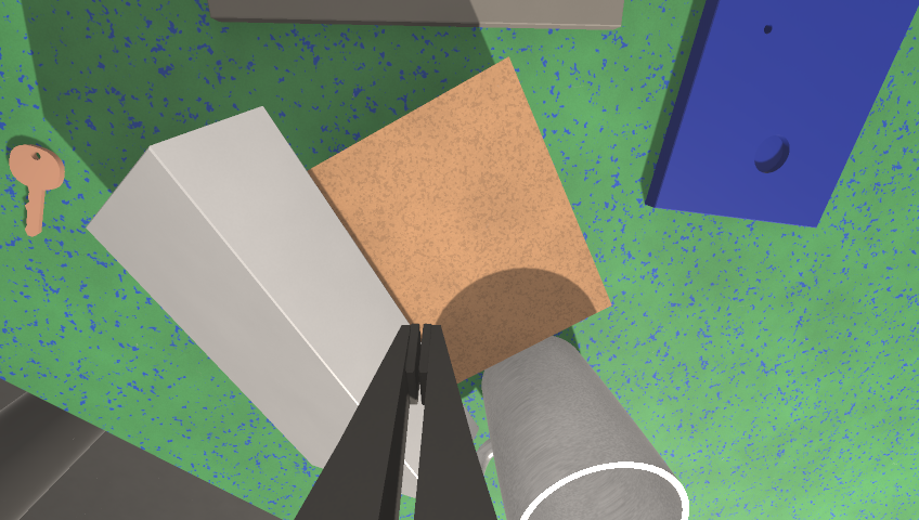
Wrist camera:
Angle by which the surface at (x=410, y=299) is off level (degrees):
0
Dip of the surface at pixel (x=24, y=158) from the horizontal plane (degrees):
0
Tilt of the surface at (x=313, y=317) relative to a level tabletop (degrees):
52
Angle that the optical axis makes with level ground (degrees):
69
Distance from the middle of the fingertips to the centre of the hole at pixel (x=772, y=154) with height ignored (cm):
20.5
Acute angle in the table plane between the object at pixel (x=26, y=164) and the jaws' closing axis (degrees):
68
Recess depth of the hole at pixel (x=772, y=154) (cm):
0.4
